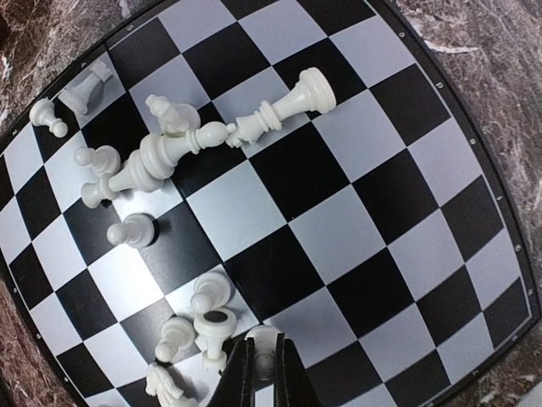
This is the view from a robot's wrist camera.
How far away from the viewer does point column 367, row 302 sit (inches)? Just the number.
5
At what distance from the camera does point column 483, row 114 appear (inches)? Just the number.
5
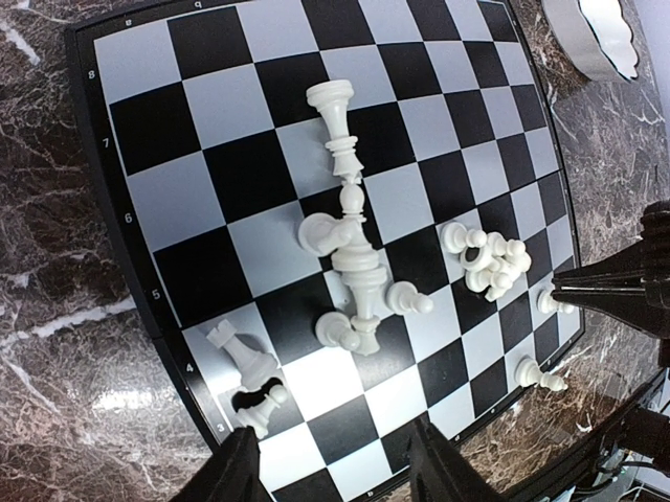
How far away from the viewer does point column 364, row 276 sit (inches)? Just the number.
6
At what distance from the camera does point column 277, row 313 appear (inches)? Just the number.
6
